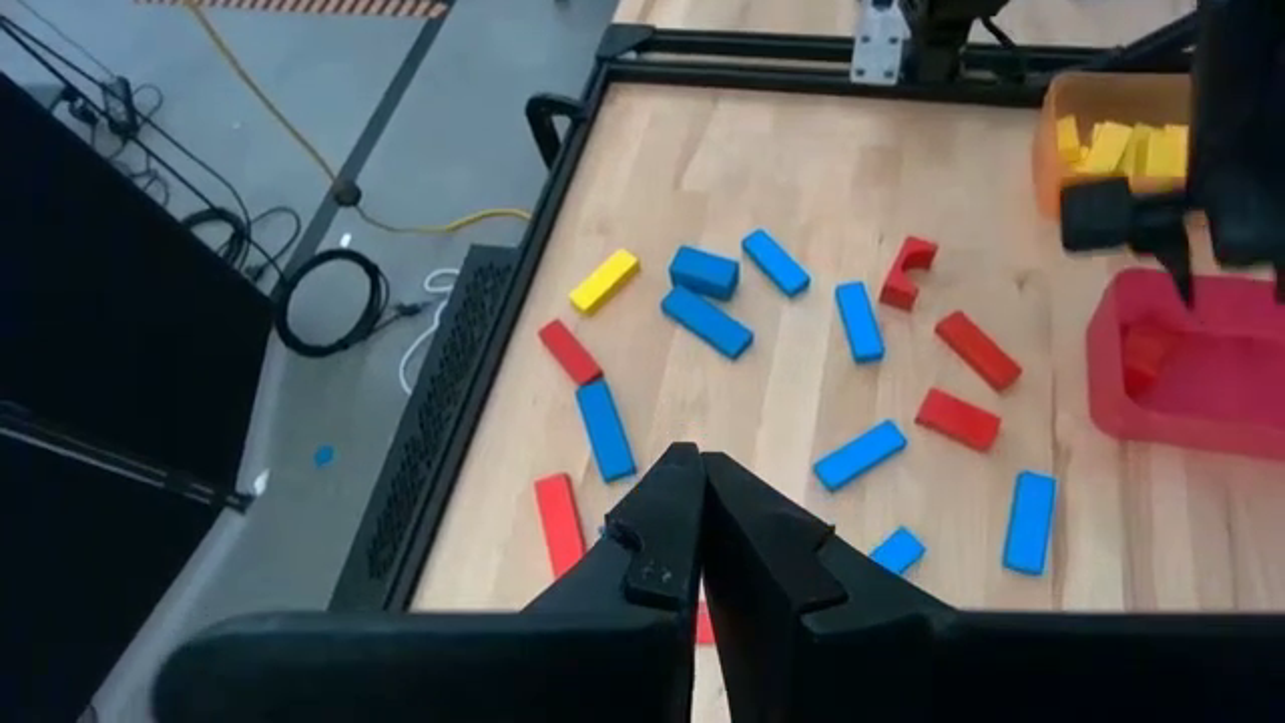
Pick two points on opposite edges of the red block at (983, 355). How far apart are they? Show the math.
Physical size ≈ 7.7 cm
Edges: (946, 317), (1011, 383)
Size in pixels = sqrt((1011 - 946)^2 + (383 - 317)^2) = 93 px
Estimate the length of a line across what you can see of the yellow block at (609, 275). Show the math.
Physical size ≈ 7.7 cm
Edges: (576, 307), (632, 255)
Size in pixels = sqrt((632 - 576)^2 + (307 - 255)^2) = 76 px
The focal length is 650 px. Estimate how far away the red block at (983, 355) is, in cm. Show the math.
Depth = focal length * physical size / size in pixels = 650 * 7.7 / 93 = 53.8 cm
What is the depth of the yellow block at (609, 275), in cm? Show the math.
Depth = focal length * physical size / size in pixels = 650 * 7.7 / 76 = 65.9 cm
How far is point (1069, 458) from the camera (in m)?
0.520
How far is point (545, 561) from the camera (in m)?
0.546
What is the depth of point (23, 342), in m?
1.096
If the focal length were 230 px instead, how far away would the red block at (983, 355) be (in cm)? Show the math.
Depth = focal length * physical size / size in pixels = 230 * 7.7 / 93 = 19.0 cm
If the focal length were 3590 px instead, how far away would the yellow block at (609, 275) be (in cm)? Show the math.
Depth = focal length * physical size / size in pixels = 3590 * 7.7 / 76 = 363.7 cm
